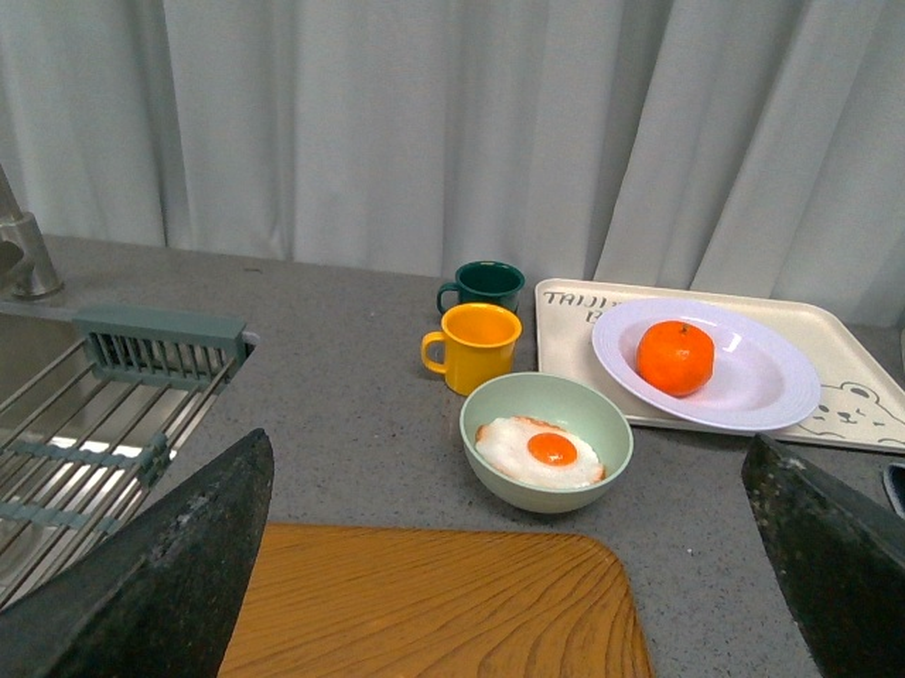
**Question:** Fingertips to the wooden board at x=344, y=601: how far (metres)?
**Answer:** 0.295 m.

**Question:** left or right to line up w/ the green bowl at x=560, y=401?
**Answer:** Right.

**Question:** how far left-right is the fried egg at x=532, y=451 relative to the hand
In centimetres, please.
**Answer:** Right 5.5 cm.

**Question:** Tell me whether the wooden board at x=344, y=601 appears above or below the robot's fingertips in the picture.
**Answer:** Below.

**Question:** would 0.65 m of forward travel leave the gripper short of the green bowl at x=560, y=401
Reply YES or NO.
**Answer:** NO.

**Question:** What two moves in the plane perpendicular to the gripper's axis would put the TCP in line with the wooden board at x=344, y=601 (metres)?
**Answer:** Left 0.077 m, down 0.245 m.

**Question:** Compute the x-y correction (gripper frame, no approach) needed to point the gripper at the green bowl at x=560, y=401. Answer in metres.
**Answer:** Right 0.084 m, down 0.218 m.

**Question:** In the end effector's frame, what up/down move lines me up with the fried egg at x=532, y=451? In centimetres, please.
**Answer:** Down 23.2 cm.

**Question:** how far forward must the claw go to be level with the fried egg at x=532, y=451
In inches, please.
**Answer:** 10.7 in.

